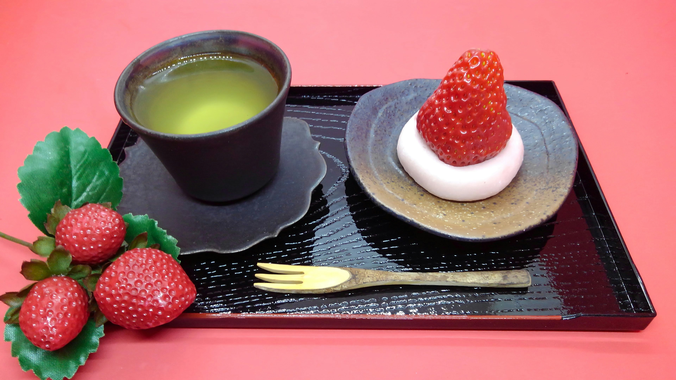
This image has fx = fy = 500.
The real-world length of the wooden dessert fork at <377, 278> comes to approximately 0.12 metres.
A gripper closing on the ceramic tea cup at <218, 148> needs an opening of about 0.08 metres.
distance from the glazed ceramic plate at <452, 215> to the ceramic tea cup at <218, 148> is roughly 0.11 metres
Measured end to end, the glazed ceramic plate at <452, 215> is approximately 0.11 metres.
